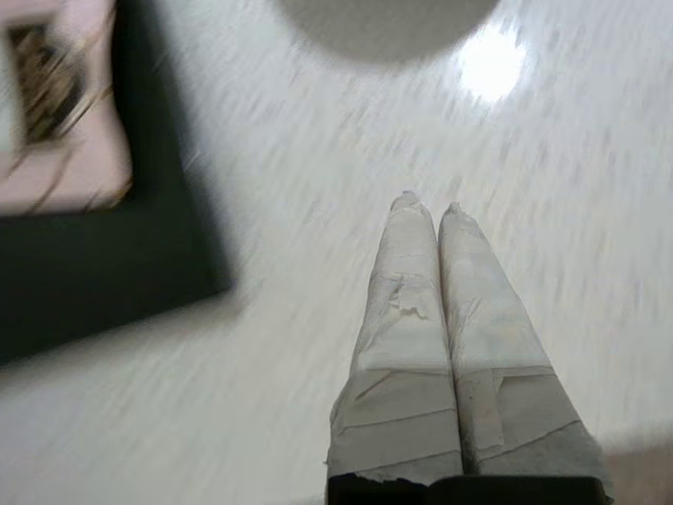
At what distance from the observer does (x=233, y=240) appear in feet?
0.646

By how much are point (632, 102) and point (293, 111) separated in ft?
0.399

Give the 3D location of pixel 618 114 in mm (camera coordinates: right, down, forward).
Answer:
(97, -48, 168)

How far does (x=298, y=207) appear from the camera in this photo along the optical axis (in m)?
0.197

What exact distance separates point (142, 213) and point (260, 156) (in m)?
0.049

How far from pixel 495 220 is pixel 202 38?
13.2 centimetres

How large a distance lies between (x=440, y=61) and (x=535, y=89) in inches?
1.40

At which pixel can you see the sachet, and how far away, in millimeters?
(36,111), 201 millimeters

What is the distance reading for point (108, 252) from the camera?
20.3 centimetres

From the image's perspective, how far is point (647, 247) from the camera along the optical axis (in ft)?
0.553

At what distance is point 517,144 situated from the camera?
179 millimetres

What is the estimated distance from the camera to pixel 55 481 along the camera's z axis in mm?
201

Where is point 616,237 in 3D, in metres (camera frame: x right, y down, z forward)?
(0.099, -0.005, 0.171)

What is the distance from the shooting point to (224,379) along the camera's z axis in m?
0.191

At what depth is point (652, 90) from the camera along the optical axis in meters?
0.164
